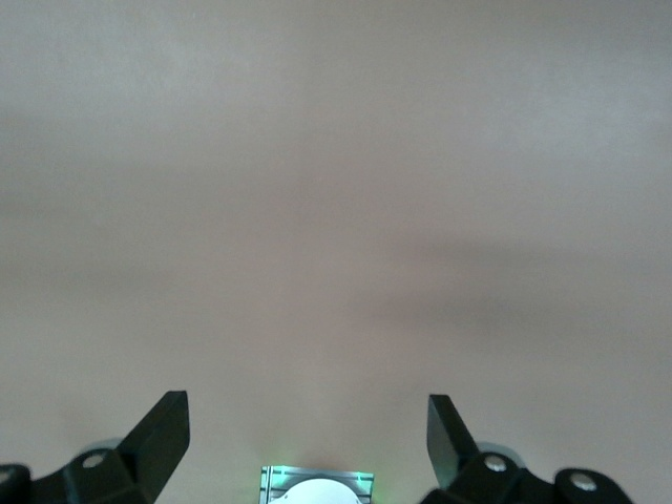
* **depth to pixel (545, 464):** 28.0 inches
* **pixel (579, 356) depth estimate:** 25.6 inches
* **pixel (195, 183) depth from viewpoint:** 21.9 inches
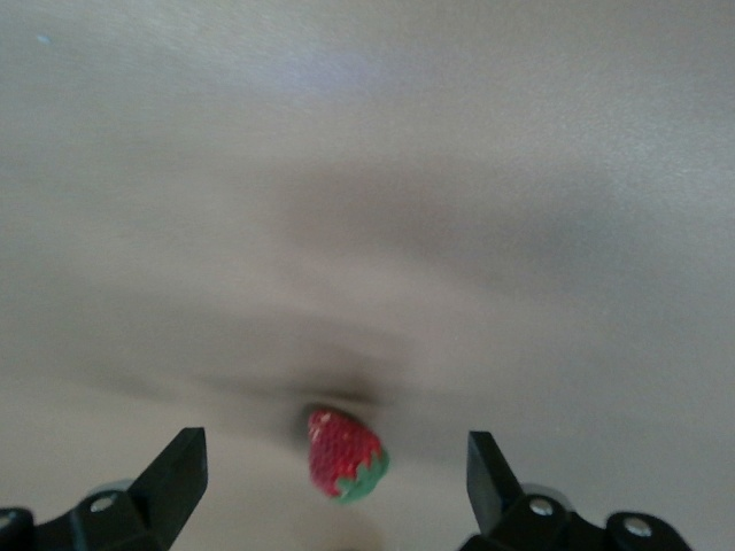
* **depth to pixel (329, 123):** 5.9 inches
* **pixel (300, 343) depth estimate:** 7.0 inches
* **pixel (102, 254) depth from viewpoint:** 6.5 inches
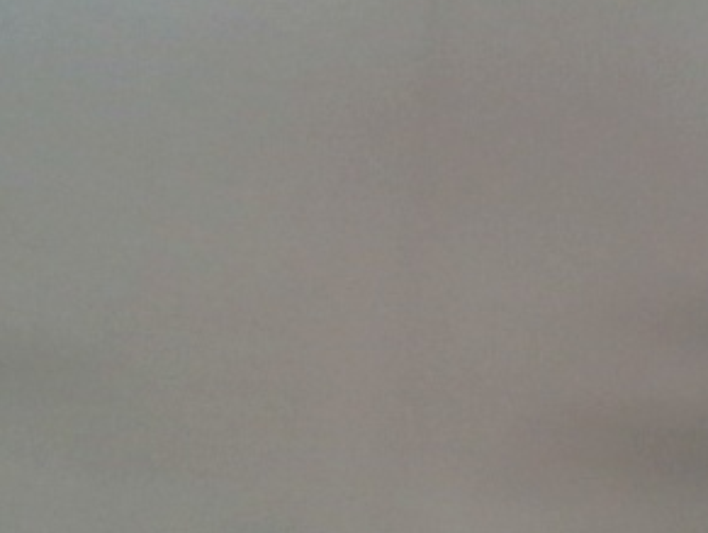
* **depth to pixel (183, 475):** 26.6 inches
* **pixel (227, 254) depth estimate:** 24.9 inches
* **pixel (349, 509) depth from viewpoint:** 26.2 inches
